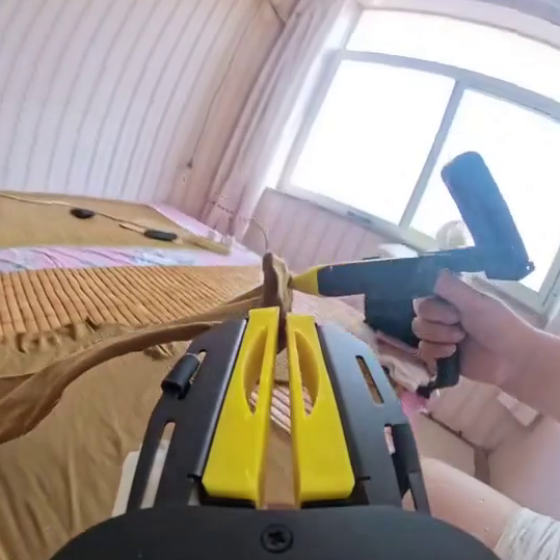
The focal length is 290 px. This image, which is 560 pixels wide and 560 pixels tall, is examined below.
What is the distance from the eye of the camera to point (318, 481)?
0.057 m

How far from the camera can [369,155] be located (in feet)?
5.852

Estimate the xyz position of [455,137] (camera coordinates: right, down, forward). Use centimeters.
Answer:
(104.4, -88.5, 147.1)

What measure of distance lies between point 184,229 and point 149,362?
1124 millimetres

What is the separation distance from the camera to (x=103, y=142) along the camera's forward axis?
1.463 metres

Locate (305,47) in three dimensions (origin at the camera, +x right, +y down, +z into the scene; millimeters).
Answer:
(171, -1714, 1769)

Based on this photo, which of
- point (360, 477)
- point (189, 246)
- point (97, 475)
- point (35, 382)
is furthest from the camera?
point (189, 246)

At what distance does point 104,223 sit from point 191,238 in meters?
0.409

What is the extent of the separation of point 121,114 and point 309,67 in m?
1.301

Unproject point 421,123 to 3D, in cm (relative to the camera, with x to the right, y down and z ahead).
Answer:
(87.8, -101.4, 158.9)

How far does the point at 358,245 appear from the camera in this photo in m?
1.687

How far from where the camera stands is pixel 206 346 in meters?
0.096

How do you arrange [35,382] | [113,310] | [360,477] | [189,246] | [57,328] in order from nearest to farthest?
[360,477], [35,382], [57,328], [113,310], [189,246]

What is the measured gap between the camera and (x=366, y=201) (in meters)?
1.800

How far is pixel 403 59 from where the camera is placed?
1612 mm

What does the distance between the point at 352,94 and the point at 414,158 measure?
2.274ft

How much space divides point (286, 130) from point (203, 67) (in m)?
0.734

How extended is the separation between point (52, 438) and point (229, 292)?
68.8 centimetres

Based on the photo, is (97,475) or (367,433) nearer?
(367,433)

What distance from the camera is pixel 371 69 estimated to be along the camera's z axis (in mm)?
1760

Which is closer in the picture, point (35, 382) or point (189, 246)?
point (35, 382)

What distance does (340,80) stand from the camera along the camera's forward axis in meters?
1.891

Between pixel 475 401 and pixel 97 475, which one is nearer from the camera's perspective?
pixel 97 475
